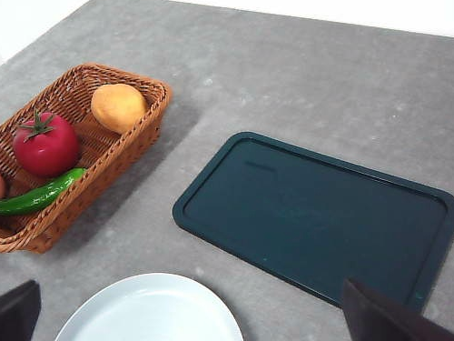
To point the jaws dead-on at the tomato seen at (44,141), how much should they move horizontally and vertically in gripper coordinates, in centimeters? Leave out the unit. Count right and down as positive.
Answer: [-18.0, 5.0]
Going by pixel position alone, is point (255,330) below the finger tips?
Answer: yes
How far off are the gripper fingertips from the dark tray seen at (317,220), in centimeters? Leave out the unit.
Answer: 33.2
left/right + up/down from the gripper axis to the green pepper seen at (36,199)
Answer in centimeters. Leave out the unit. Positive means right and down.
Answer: [-18.3, 11.1]
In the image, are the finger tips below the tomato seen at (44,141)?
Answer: yes
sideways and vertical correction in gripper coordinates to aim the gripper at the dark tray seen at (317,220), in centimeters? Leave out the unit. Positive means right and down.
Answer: [13.2, 10.8]
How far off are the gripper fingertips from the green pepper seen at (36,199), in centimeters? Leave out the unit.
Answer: 41.1
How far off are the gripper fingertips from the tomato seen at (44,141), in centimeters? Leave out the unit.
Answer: 43.4
